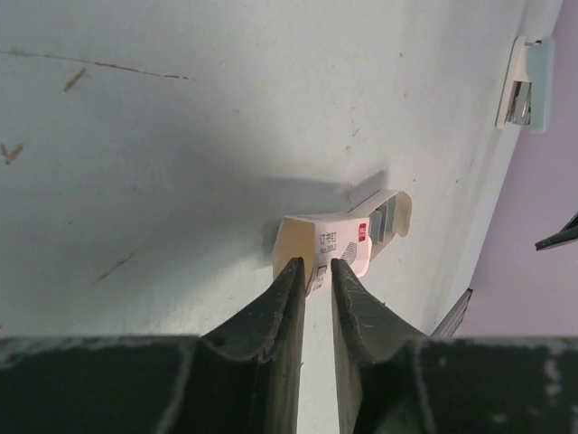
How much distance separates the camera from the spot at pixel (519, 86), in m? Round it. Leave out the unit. 0.43
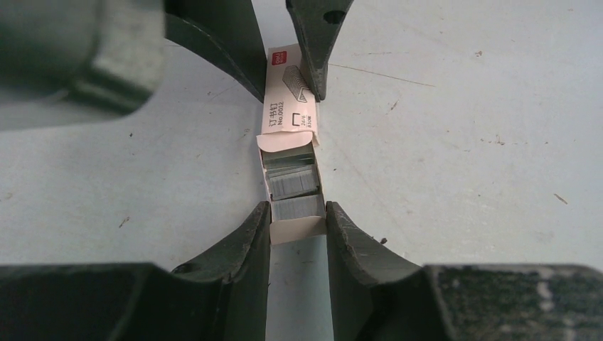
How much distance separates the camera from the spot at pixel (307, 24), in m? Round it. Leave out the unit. 0.10
